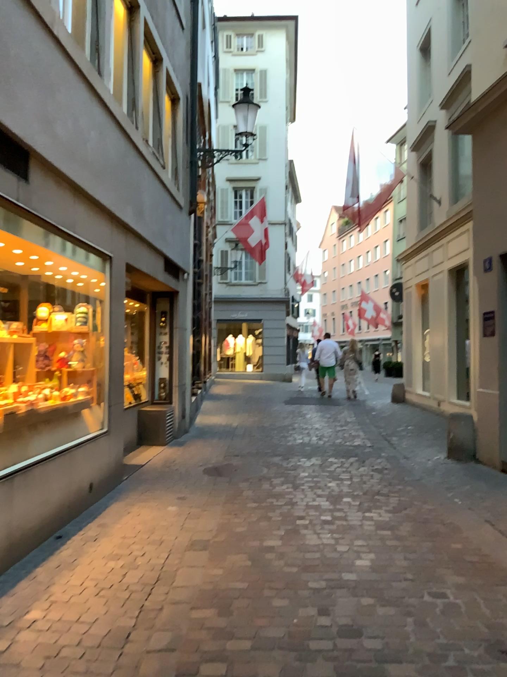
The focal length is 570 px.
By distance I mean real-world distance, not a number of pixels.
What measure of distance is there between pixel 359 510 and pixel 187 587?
190cm

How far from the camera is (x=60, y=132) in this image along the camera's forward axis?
3967mm

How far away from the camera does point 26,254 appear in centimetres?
437

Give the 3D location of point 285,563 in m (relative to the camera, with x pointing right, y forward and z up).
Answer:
(0.20, 3.50, -1.43)

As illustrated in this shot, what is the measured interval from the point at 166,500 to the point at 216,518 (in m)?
0.69

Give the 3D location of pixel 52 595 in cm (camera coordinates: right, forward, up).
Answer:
(-107, 302, -141)

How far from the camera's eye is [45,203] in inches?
149

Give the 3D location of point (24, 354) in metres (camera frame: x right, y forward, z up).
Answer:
(-1.79, 4.43, -0.18)

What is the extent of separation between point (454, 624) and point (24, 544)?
101 inches

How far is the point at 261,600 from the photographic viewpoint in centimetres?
300

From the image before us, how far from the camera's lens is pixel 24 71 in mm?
3416

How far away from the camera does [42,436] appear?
13.2 ft

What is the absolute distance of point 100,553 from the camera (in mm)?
3643

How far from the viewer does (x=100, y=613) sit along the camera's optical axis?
2855mm

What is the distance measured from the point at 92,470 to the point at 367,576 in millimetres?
2662

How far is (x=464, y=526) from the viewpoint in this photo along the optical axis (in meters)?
4.28
